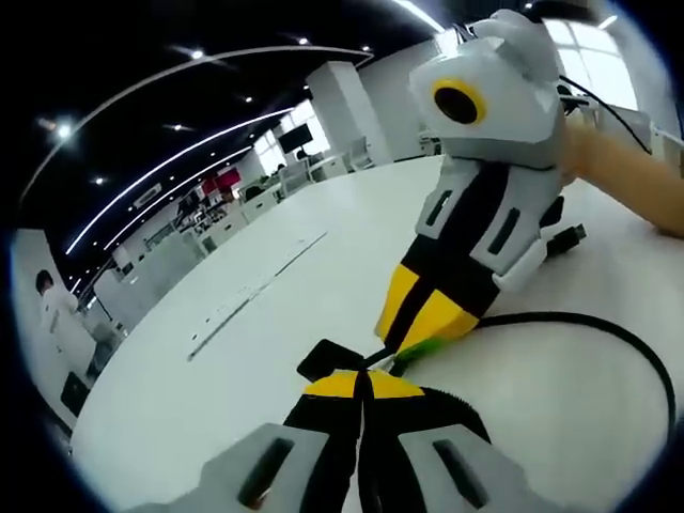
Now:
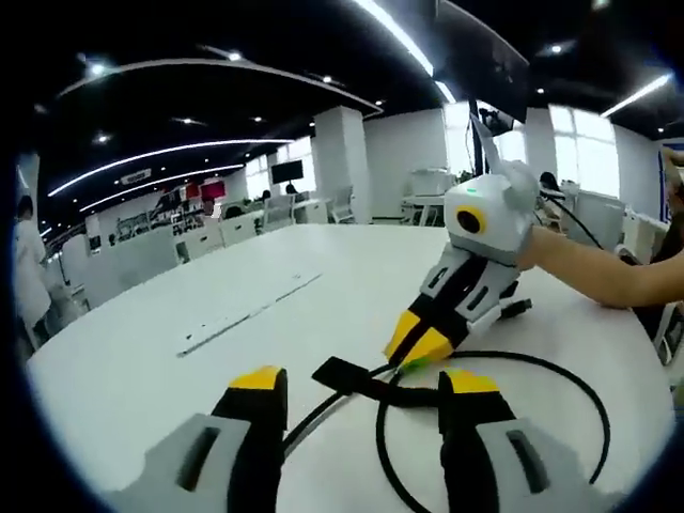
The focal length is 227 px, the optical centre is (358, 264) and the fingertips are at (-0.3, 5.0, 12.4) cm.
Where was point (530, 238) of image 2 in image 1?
[563, 127]
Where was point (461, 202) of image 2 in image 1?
[437, 74]
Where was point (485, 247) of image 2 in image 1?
[497, 144]
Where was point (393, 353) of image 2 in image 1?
[388, 332]
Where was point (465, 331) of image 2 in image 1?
[494, 288]
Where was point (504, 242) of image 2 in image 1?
[525, 127]
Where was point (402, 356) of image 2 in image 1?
[400, 337]
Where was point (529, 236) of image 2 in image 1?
[561, 122]
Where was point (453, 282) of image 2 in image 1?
[462, 212]
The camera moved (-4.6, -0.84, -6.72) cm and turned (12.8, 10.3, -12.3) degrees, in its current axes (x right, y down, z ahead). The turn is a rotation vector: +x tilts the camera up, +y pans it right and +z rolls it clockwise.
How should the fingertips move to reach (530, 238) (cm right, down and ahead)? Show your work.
Same point in image 1: (563, 127)
Lens distortion: too large to triangulate
Depth by eye ≈ 17.0 cm
Right of the camera ≈ 16.4 cm
Down from the camera ≈ -2.5 cm
Offset = (right, down, depth) - fingertips = (16.4, -2.5, 17.0) - (-0.3, 5.0, 12.4) = (16.7, -7.5, 4.6) cm
If I closed now, would that point be between the fingertips? no
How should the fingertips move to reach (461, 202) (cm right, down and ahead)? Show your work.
Same point in image 1: (437, 74)
Lens distortion: too large to triangulate
Depth by eye ≈ 16.3 cm
Right of the camera ≈ 8.2 cm
Down from the camera ≈ -4.9 cm
Offset = (right, down, depth) - fingertips = (8.2, -4.9, 16.3) - (-0.3, 5.0, 12.4) = (8.5, -9.9, 3.9) cm
If I closed now, would that point be between the fingertips? no
